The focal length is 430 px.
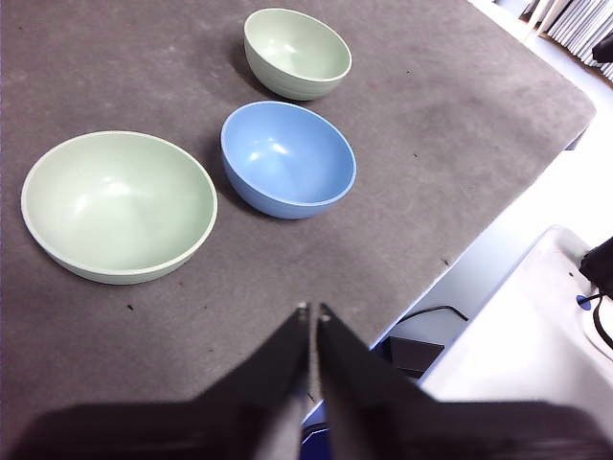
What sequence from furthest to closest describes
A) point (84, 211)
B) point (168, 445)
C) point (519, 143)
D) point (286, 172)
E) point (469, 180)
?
point (519, 143) → point (469, 180) → point (286, 172) → point (84, 211) → point (168, 445)

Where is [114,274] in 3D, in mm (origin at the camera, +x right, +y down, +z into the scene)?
(-139, 31, 304)

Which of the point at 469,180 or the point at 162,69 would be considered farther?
the point at 469,180

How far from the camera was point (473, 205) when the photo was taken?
1.801ft

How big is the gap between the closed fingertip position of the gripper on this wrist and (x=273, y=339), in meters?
0.03

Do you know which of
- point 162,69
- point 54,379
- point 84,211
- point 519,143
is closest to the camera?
point 54,379

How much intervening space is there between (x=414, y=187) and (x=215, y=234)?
25.5 cm

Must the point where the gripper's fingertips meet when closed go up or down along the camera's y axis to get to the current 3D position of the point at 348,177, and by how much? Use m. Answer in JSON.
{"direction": "up", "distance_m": 0.079}

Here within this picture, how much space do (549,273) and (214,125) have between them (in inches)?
17.45

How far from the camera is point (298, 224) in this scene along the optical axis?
44.4 cm

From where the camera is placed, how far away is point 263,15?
1.808ft

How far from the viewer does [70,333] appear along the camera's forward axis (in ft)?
1.05

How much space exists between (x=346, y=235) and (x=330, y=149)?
0.313 ft

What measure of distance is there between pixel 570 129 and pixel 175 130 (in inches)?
25.70

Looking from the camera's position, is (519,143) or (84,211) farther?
(519,143)

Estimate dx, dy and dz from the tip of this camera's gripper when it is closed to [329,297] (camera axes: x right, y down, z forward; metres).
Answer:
(0.015, 0.036, 0.274)

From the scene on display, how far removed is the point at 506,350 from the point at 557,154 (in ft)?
1.25

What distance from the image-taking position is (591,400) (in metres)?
0.46

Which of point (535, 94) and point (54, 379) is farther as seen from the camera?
point (535, 94)

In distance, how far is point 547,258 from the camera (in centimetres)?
56.1

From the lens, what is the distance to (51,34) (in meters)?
0.48

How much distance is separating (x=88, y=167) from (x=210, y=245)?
12.0cm

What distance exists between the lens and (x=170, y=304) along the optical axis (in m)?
0.36

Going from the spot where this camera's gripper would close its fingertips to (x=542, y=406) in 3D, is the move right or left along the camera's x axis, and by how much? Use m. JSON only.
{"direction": "right", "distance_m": 0.030}

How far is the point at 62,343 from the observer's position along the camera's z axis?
1.032 ft

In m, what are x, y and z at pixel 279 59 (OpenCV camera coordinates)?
(-0.046, -0.230, 0.586)

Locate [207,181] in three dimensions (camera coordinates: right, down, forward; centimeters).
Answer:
(-9.2, -4.2, 37.6)
